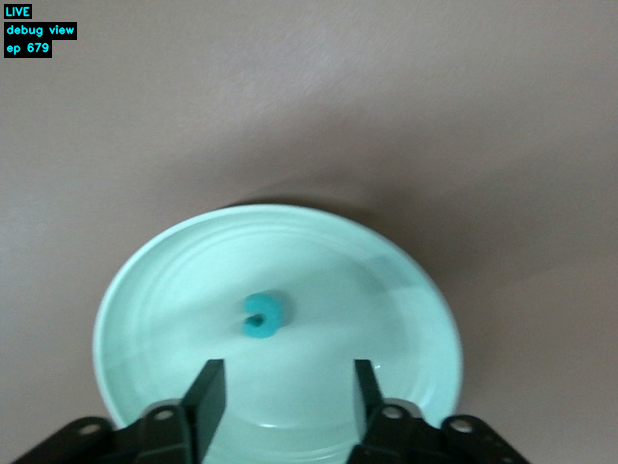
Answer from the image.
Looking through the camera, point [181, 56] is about 17.5 cm away.
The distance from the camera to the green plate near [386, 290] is 19.7 cm.
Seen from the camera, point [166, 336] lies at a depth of 21.5 cm.
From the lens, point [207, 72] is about 17.7 cm away.
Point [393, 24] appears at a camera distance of 16.8 cm.
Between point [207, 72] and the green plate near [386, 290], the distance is 14.0 cm.
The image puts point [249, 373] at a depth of 22.2 cm.
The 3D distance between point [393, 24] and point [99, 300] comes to 21.5 cm.
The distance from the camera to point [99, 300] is 21.8 cm.
